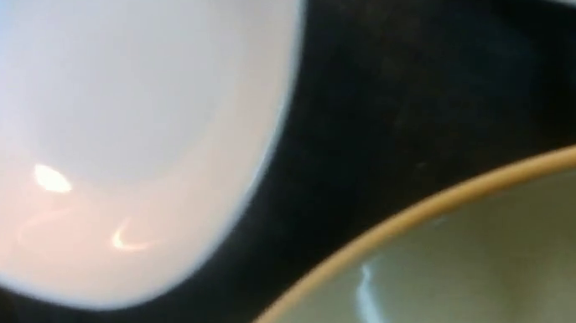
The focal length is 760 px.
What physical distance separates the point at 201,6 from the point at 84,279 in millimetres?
81

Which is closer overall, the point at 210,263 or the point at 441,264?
the point at 441,264

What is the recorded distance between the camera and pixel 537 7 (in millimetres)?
189

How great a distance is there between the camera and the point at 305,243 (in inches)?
8.39

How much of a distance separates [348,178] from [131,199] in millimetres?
63

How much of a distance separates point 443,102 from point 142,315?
110 millimetres

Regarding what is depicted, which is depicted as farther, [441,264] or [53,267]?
[53,267]

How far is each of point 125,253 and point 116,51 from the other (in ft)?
0.189

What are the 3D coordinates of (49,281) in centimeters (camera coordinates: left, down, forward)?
(6.3, 3.3, 21.3)

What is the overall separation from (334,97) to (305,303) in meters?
0.074

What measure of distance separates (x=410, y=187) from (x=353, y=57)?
3.8 cm

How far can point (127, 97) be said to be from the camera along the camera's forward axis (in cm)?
22.7

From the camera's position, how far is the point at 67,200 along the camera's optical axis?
229 mm

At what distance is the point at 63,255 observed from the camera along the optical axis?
0.219 metres

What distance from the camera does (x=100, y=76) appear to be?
230 millimetres

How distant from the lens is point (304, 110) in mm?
213

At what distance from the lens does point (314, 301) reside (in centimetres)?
15.2

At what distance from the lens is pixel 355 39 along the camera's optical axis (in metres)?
0.207

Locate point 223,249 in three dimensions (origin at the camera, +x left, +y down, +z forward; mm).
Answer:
(18, 26, 223)

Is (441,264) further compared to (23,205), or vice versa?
(23,205)

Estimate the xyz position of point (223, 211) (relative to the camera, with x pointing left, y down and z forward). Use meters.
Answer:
(0.017, 0.014, 0.209)
